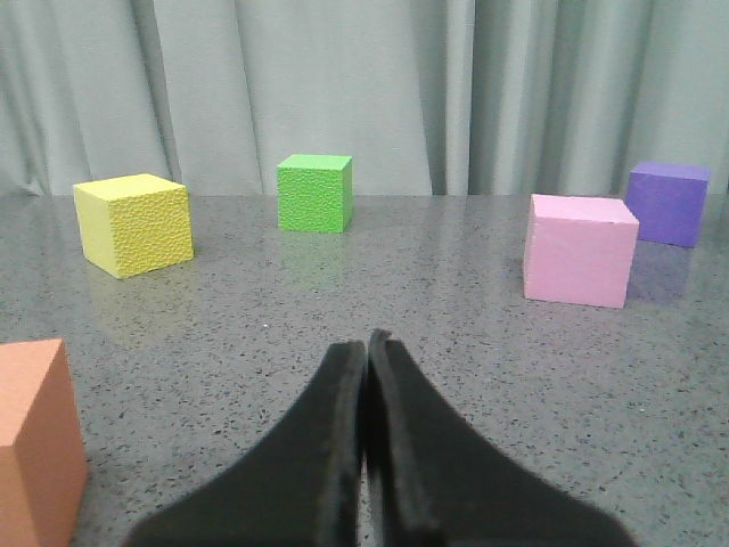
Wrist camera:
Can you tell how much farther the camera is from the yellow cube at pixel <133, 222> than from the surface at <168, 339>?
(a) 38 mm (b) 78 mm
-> b
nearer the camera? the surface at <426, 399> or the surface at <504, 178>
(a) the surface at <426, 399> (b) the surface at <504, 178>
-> a
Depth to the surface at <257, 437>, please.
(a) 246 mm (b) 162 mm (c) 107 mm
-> a
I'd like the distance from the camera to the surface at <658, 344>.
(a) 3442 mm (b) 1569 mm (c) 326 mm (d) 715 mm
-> c
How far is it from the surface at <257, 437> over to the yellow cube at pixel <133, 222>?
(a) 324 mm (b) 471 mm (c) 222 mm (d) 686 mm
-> c
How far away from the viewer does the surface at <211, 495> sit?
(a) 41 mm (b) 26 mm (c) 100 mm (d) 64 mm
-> d
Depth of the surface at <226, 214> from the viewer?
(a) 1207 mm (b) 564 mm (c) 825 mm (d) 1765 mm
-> b
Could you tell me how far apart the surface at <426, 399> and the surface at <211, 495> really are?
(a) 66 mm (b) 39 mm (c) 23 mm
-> b
